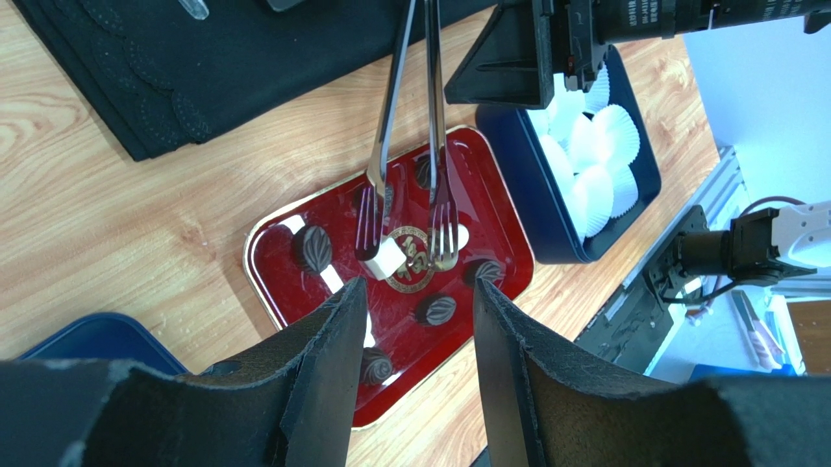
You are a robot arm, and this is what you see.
If you stood in front of the camera facing into its lens, which hand would be on the side of the matt black cloth placemat @ 244,48: left or right? -> right
Which half, bottom or top, does the matt black cloth placemat @ 244,48 occupy after the frame is given a three-quarter turn anticlockwise? -> top
